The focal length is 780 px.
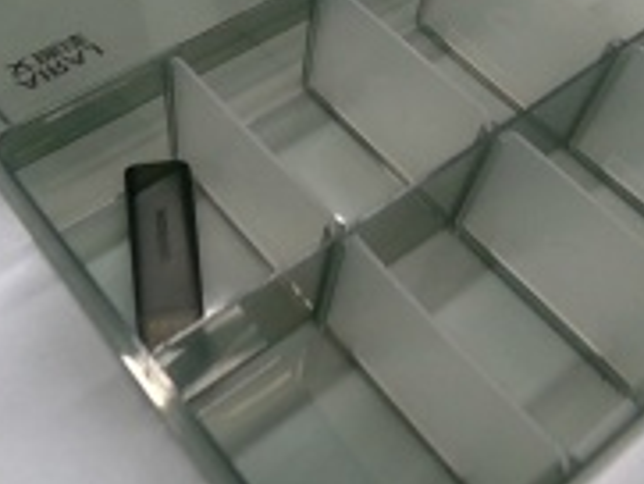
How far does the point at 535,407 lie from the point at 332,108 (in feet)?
0.33

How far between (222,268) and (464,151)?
0.222ft

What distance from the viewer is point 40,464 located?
170 millimetres

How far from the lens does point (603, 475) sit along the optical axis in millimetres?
185

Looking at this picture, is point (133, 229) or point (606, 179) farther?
point (606, 179)

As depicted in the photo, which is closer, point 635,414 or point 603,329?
point 635,414

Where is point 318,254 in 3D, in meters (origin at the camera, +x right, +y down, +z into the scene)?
(-0.001, 0.003, 0.162)

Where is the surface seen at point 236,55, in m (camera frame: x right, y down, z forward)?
(-0.023, -0.050, 0.207)

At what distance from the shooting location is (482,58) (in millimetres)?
241

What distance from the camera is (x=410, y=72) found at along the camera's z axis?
195 millimetres

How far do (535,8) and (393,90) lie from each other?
0.05m

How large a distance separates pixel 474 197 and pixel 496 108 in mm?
50

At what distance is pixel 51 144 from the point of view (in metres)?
0.18

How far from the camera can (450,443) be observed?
0.17 metres

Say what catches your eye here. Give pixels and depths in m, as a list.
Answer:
- small black flat stick (161, 247): 0.193 m

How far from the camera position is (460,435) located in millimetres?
167

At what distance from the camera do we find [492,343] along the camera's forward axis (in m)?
0.20

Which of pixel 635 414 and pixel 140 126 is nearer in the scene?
pixel 635 414
